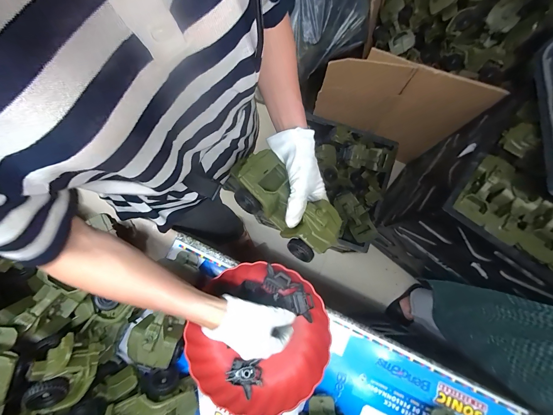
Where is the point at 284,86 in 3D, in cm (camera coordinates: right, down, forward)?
(1.2, -16.9, 36.0)

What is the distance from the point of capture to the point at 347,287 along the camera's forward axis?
1.234 m

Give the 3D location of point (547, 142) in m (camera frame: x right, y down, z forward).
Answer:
(0.556, -0.134, 0.530)

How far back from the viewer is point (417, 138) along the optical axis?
0.898 metres

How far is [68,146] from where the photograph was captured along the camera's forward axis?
178mm

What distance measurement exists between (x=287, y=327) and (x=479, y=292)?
1.883 feet

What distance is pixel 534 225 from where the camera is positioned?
2.012 feet

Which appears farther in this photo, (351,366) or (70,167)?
(351,366)

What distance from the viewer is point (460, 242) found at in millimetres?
657

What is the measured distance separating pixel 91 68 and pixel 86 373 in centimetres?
38.8

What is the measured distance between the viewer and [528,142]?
1.836 ft

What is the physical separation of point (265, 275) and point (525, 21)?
39.37 inches

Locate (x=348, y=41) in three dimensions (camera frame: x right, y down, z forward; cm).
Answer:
(24.4, -56.6, 87.7)

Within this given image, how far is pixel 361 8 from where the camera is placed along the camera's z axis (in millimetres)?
802

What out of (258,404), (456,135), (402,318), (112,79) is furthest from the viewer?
(402,318)

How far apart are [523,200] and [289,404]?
2.182ft

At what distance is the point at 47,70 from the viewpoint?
146 mm

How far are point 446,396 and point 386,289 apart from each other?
0.727 meters

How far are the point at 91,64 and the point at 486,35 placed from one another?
1.045 meters

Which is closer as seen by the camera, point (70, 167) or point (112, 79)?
point (112, 79)

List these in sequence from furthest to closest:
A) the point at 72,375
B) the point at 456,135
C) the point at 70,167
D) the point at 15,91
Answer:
the point at 456,135 → the point at 72,375 → the point at 70,167 → the point at 15,91

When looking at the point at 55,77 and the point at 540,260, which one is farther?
the point at 540,260

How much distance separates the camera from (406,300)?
1085 millimetres
